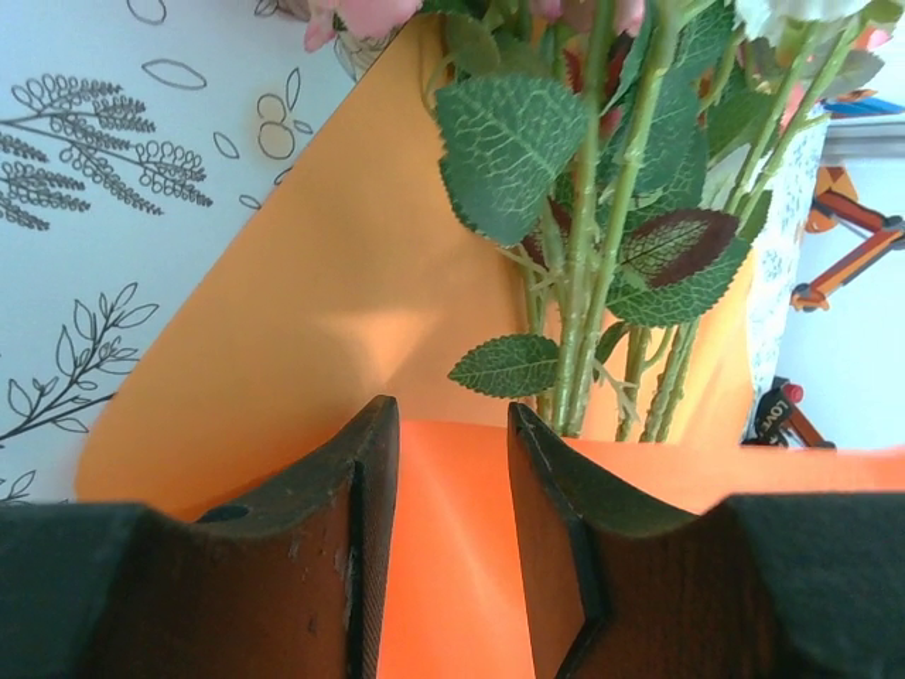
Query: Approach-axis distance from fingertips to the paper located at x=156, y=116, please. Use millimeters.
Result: 15 millimeters
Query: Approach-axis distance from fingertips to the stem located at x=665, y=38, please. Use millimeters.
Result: 39 millimeters
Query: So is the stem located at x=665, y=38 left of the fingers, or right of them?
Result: Right
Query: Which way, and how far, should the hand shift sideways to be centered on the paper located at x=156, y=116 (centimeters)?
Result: 5.5 centimeters to the left
